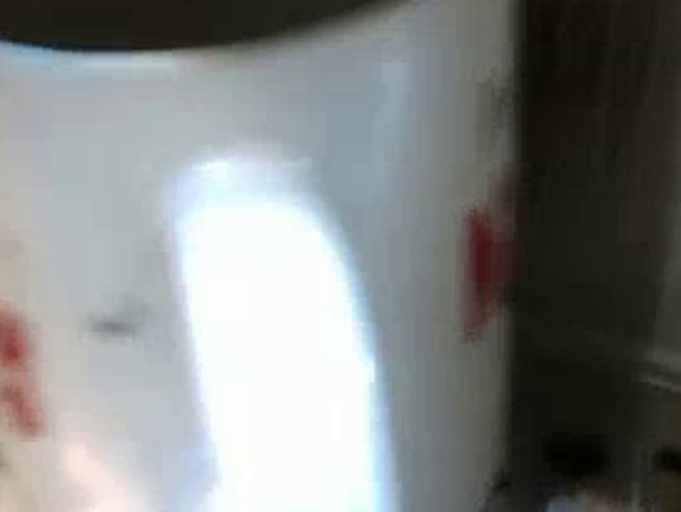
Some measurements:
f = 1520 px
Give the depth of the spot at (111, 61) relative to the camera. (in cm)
15.7 centimetres, roughly.
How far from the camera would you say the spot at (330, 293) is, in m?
Close to 0.150 metres.
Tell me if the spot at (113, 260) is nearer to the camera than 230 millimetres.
yes
